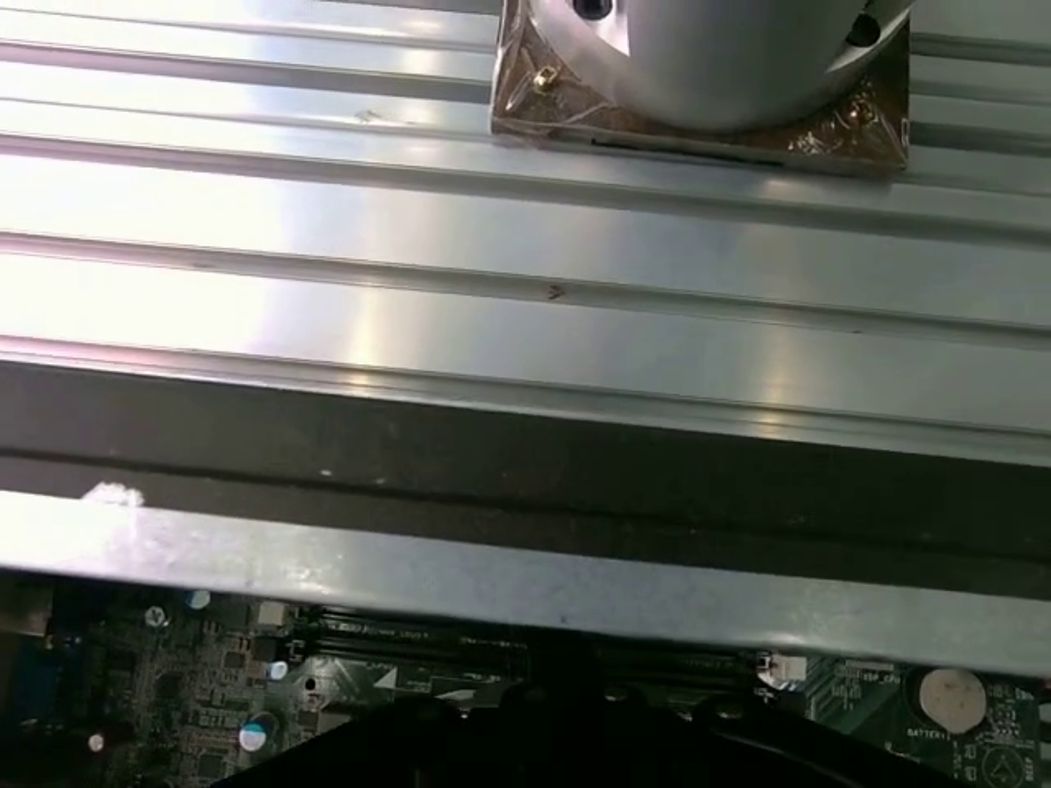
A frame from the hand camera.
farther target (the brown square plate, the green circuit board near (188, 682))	The brown square plate
